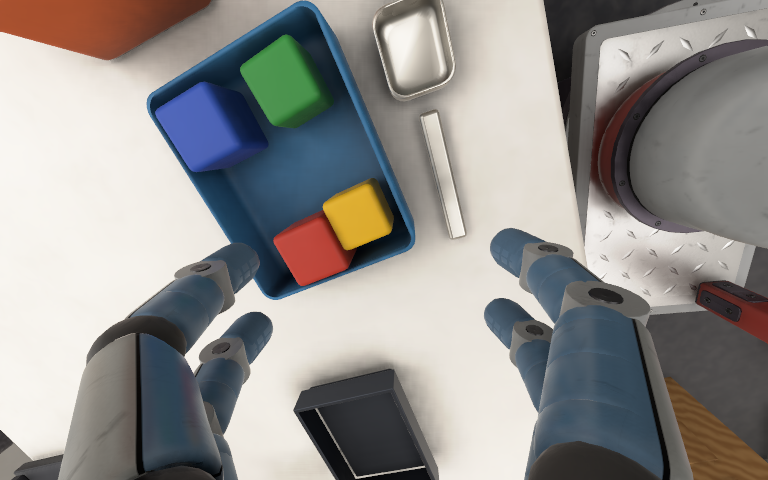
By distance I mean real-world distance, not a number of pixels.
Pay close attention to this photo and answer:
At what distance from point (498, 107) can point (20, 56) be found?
1.134 feet

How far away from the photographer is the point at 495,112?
0.19 m

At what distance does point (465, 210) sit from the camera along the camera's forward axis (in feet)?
0.70

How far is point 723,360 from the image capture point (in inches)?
42.83

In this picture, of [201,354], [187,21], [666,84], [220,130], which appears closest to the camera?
[201,354]

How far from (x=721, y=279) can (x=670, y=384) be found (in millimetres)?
1160

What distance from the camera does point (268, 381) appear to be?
28.8 cm

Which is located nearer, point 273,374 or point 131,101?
point 131,101

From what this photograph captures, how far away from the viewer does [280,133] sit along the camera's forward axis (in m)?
0.20

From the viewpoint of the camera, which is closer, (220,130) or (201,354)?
(201,354)

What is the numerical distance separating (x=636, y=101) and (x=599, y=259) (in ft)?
0.60

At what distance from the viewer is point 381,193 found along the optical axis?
195 mm

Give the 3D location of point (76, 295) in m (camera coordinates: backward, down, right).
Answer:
(-0.271, 0.054, -0.299)

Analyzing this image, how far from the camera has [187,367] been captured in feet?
0.20

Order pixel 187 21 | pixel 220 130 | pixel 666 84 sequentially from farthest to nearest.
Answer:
1. pixel 666 84
2. pixel 187 21
3. pixel 220 130

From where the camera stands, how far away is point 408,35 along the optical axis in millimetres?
177

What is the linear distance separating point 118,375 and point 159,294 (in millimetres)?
37

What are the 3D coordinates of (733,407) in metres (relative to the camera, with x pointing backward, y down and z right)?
(-1.156, 0.695, 1.450)

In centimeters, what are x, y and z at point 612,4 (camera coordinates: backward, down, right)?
(-75.9, -64.2, 62.3)

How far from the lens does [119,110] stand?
0.689 ft

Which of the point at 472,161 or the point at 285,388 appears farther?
the point at 285,388

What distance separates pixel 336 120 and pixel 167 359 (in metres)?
0.17

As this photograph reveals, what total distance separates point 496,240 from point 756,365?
176.6 cm
